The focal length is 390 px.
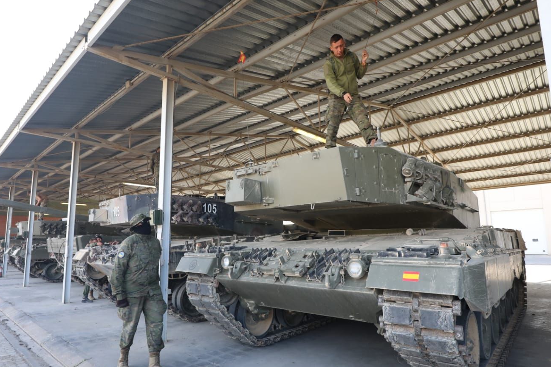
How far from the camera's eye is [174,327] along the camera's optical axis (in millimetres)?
7105

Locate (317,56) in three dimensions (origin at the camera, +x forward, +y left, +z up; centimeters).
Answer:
(844, -89, 269)

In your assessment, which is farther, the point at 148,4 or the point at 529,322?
the point at 529,322

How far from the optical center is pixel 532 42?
830 centimetres

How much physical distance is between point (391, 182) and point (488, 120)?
29.3 ft

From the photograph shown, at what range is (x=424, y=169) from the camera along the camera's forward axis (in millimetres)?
5241

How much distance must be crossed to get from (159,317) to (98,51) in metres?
4.43

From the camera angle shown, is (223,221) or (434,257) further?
(223,221)

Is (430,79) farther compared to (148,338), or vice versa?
(430,79)

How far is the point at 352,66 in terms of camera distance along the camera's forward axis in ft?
18.6

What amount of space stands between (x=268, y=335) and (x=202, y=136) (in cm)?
928

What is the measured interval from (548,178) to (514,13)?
40.7 ft

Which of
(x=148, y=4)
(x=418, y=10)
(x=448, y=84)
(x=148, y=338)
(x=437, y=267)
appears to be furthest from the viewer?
(x=448, y=84)

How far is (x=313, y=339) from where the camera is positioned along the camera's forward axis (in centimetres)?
606

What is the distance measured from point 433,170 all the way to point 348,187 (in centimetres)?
158

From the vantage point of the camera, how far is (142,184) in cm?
1937

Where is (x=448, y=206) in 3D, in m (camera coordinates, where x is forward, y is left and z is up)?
(5.63, -2.48, -0.34)

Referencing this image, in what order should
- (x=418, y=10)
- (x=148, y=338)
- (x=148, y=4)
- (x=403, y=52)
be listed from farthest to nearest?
(x=403, y=52) > (x=418, y=10) > (x=148, y=4) > (x=148, y=338)

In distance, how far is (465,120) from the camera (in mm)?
12097

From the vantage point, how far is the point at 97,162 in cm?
1656

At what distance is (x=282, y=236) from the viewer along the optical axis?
6.37m

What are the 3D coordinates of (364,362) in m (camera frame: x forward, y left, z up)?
(4.92, -1.13, -2.29)

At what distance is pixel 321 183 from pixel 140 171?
1628cm
